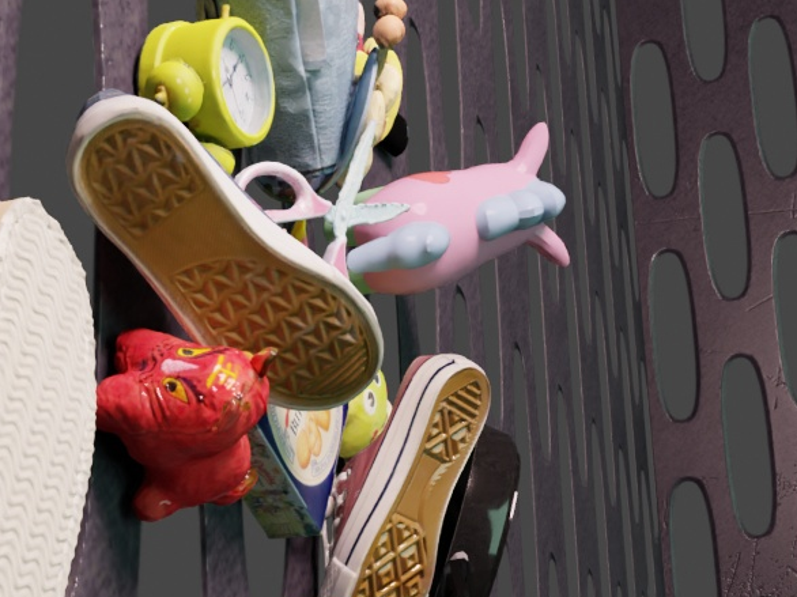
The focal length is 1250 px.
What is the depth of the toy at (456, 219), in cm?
99.8
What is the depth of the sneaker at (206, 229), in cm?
69.1
